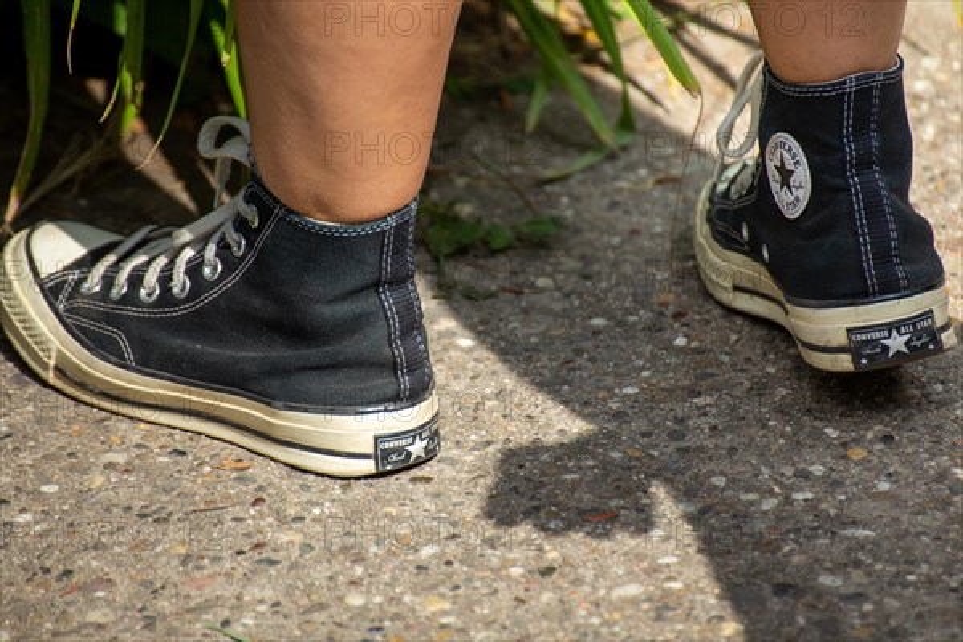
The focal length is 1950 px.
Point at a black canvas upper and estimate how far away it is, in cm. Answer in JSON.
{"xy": [272, 315], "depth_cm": 103.9}
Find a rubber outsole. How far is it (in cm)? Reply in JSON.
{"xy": [832, 323], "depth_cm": 104.5}
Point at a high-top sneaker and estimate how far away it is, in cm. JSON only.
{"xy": [824, 222], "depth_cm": 104.5}
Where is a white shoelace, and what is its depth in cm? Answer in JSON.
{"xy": [190, 233], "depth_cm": 108.4}
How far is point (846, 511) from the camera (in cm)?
99.3
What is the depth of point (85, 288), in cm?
111.4
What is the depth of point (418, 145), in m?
0.97
